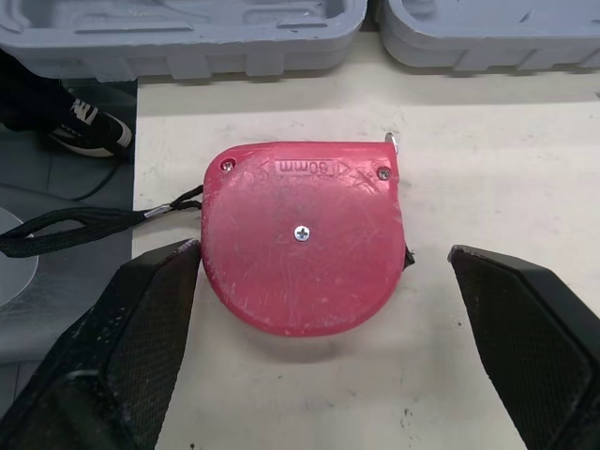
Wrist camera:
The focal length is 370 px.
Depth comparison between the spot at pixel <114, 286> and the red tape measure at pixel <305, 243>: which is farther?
red tape measure at pixel <305, 243>
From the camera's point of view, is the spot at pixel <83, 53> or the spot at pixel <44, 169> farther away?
spot at pixel <44, 169>
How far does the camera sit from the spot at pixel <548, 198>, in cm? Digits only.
12.6
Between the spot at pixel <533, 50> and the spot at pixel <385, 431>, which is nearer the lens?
spot at pixel <385, 431>
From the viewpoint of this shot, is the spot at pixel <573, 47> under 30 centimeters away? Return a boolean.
true
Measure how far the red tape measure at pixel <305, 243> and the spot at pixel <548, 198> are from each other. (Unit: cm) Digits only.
9.3
